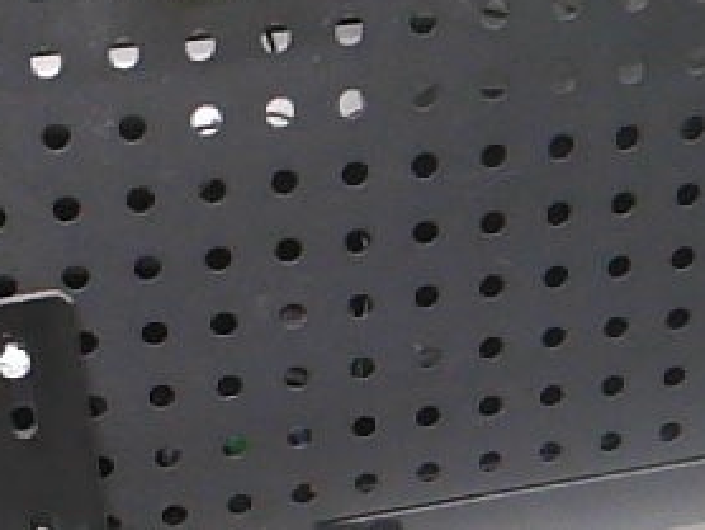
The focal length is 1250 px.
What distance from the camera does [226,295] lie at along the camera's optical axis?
0.908 ft

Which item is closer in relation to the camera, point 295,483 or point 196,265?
point 196,265

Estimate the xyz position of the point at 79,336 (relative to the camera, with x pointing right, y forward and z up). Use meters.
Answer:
(-0.060, 0.270, -0.016)

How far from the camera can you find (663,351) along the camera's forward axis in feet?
1.025

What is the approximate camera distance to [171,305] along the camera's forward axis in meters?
0.274

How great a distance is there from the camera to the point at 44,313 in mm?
265

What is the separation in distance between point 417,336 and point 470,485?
4.5 cm

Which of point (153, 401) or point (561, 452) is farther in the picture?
point (561, 452)

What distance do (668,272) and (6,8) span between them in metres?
0.164

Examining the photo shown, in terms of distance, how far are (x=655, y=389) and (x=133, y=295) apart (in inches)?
5.20

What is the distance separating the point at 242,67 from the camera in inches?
10.24

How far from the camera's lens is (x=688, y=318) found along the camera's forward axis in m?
0.312

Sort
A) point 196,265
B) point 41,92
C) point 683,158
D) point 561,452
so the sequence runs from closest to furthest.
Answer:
point 41,92, point 196,265, point 683,158, point 561,452

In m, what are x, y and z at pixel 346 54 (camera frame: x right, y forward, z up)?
(-0.001, 0.265, 0.044)

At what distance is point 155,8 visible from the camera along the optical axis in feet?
0.825

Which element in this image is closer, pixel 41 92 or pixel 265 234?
pixel 41 92

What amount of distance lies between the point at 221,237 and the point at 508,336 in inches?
2.92

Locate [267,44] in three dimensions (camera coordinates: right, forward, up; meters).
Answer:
(-0.018, 0.262, 0.046)

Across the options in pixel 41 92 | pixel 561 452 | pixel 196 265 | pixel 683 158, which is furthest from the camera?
pixel 561 452

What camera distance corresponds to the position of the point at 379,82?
0.269 meters

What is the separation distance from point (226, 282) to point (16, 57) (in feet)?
0.219

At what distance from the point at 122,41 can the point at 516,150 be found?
9.0 centimetres

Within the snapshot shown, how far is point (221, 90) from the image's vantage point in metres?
0.260
